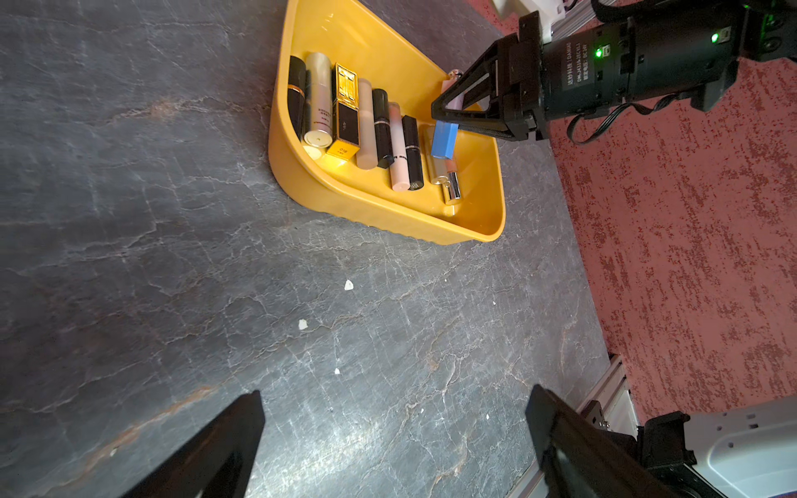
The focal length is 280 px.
Lining my fingers up with the storage box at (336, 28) takes a sideways move of 5 centimeters to the left.
Depth-wise, along the approach, the storage box lies in front of the fingers by 23 centimeters.
